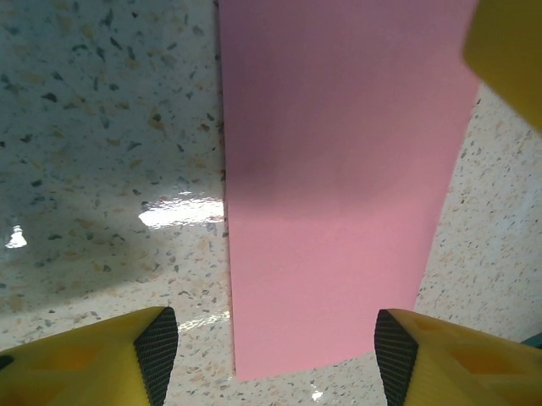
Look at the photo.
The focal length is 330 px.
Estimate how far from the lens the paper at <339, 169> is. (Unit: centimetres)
11.8 cm.
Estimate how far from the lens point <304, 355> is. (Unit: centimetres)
16.3 cm.
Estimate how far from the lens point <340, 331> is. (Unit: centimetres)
16.6 cm.
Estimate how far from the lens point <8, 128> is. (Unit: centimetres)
7.3 cm.
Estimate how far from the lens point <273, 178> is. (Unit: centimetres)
10.8 cm.
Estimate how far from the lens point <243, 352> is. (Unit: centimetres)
14.2 cm.
